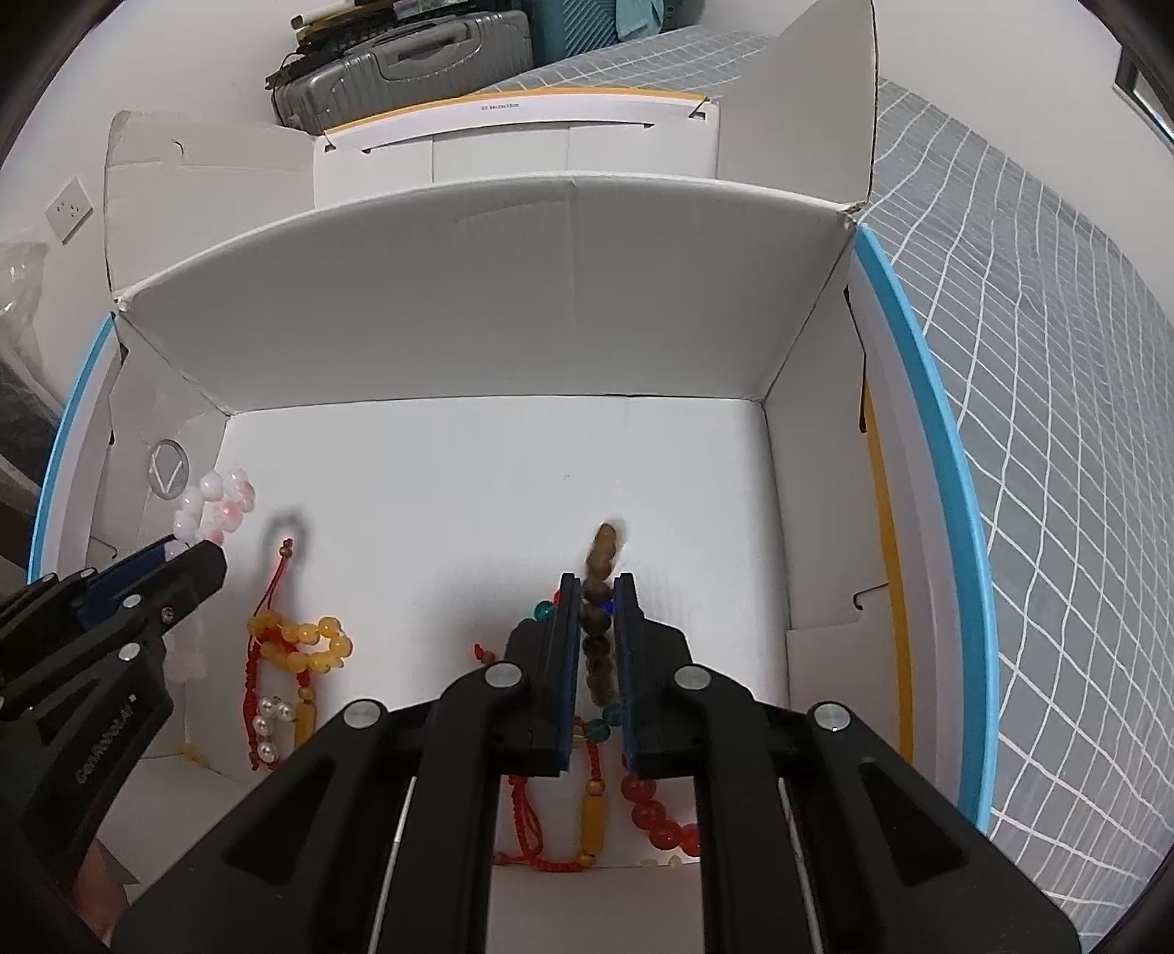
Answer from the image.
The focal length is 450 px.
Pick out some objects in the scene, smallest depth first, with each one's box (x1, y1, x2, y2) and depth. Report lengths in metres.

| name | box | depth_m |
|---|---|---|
| red string bracelet | [495, 741, 605, 873] | 0.143 |
| red bead bracelet | [621, 774, 701, 857] | 0.143 |
| red string bracelet | [242, 538, 309, 771] | 0.152 |
| white cardboard box | [30, 0, 997, 951] | 0.183 |

